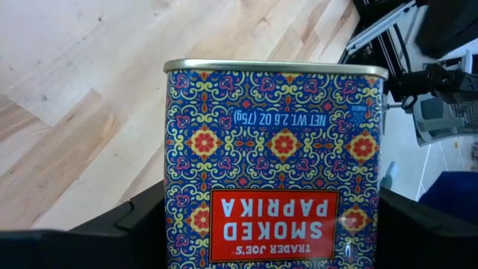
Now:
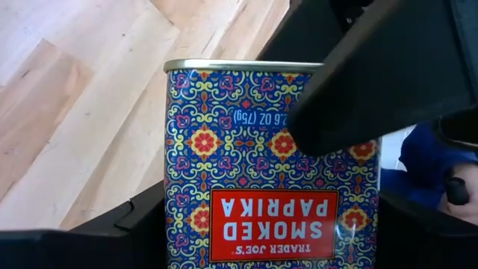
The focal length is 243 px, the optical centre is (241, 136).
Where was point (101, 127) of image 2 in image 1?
[125, 168]
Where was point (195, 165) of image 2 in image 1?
moved
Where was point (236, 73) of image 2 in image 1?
moved
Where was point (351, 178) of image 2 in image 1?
moved
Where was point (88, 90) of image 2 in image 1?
[120, 134]
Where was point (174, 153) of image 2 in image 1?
moved
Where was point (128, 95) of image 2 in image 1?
[154, 140]
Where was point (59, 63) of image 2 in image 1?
[100, 110]
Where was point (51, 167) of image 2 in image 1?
[75, 202]
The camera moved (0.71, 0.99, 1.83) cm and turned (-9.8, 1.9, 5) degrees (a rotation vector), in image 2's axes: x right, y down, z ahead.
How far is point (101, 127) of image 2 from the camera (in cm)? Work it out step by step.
In image 1: (125, 168)
Lens distortion: small
Without the rotation = (125, 168) rotated by (9.8, -1.9, -5) degrees = (118, 137)
Shift in x = 118 - 101 = 17 px
Pixels from centre = 118 - 241 = -123 px
Depth = (focal length * move right - pixels from centre * move ahead) / shift = (243 * 0.71 - (-123) * 1.83) / 17 = (172.53 - (-225.09)) / 17 = 397.62 / 17 = 23.4 cm
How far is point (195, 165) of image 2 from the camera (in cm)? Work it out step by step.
In image 1: it moved, so can't triangulate
Depth ≈ 6.5 cm
